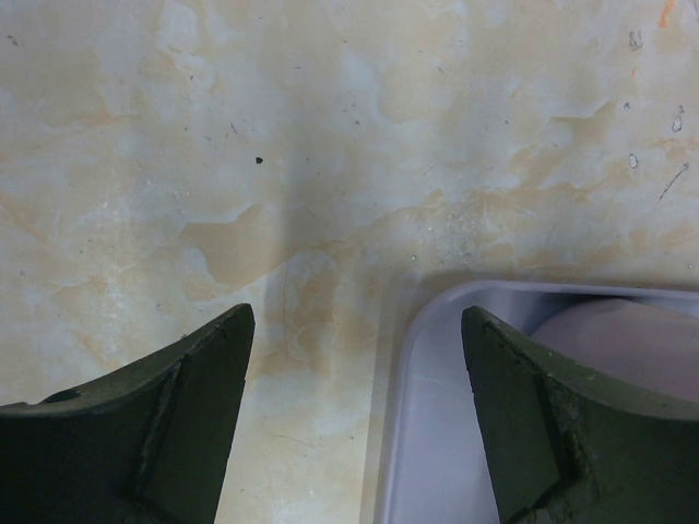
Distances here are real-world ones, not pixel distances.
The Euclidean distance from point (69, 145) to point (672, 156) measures 9.4 inches.
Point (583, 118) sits 6.8 inches from the camera.
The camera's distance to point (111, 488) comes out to 2.7 inches.
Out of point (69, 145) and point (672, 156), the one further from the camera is point (672, 156).
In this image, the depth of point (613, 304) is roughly 6.6 inches.
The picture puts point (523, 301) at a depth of 7.0 inches.
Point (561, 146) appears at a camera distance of 6.8 inches.
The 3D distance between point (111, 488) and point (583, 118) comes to 7.6 inches.
